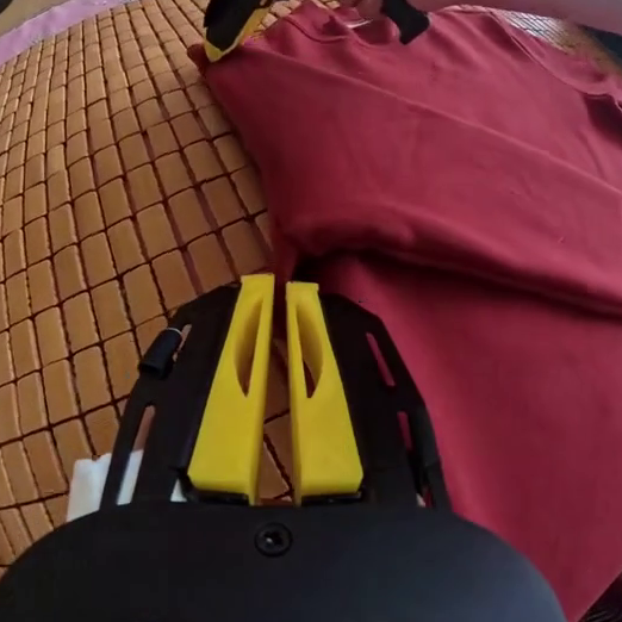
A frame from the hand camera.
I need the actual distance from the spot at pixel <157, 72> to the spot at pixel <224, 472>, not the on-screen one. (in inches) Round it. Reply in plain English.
That's roughly 13 in.

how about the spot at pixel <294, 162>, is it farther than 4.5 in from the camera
yes

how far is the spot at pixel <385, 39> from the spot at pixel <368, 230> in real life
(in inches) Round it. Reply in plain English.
10 in

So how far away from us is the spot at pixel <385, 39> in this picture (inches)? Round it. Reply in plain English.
It's 10 in away.

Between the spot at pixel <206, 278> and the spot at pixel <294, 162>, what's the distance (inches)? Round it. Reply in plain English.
Around 3 in.

